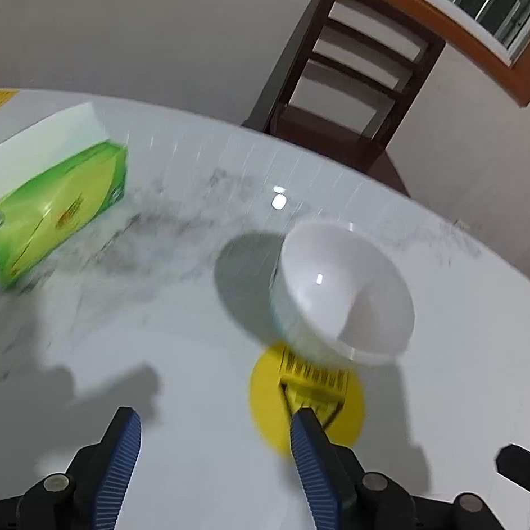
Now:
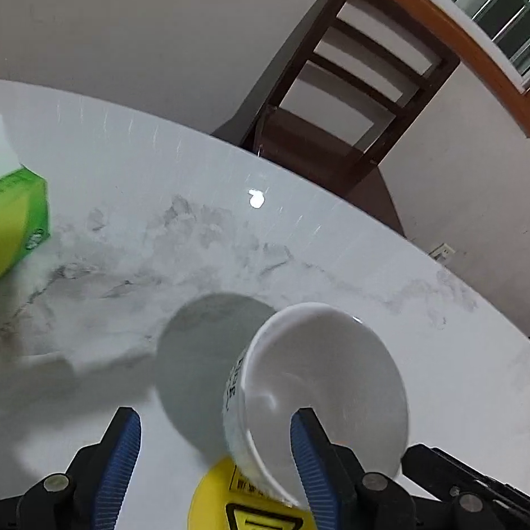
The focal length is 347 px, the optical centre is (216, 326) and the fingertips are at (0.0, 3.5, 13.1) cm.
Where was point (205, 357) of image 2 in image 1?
[253, 272]
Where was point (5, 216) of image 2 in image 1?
[100, 171]
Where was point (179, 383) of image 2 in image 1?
[234, 290]
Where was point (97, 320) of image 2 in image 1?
[167, 249]
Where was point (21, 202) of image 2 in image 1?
[111, 162]
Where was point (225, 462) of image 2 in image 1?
[277, 343]
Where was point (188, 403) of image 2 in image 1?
[244, 304]
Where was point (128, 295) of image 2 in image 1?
[189, 232]
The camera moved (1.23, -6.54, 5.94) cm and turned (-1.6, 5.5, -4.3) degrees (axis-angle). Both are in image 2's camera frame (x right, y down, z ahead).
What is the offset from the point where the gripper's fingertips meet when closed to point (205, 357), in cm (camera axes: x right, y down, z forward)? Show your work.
Match in image 1: (253, 272)
Lens distortion: small
Without the rotation = (253, 272) rotated by (1.6, -5.5, 4.3) degrees = (224, 264)
Shift in y = 264 - 357 = -93 px
Pixels from centre = 264 - 326 = -62 px
Depth = (focal length * move down - pixels from centre * move ahead) / shift = (347 * (-6.54) - (-62) * 5.94) / (-93) = (-2269.38 - (-368.28)) / (-93) = -1901.1 / (-93) = 20.4 cm
Right of the camera = (x - centre x) * depth / focal length = (205 - 216) * 20.4 / 347 = -0.6 cm
Down from the camera = (y - centre y) * depth / focal length = (357 - 326) * 20.4 / 347 = 1.8 cm
From the fingertips = (right, down, depth) - fingertips = (-0.6, 1.8, 20.4) - (0.0, 3.5, 13.1) = (-0.6, -1.7, 7.3) cm
Would closing now pinch that exact spot? no
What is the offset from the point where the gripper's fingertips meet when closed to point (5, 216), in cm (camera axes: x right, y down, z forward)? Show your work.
Match in image 1: (100, 171)
Lens distortion: too large to triangulate
Depth by eye ~ 14.5 cm
Right of the camera ~ -10.7 cm
Down from the camera ~ -5.6 cm
From the fingertips = (right, down, depth) - fingertips = (-10.7, -5.6, 14.5) - (0.0, 3.5, 13.1) = (-10.7, -9.1, 1.4) cm
Would closing now pinch that exact spot? no
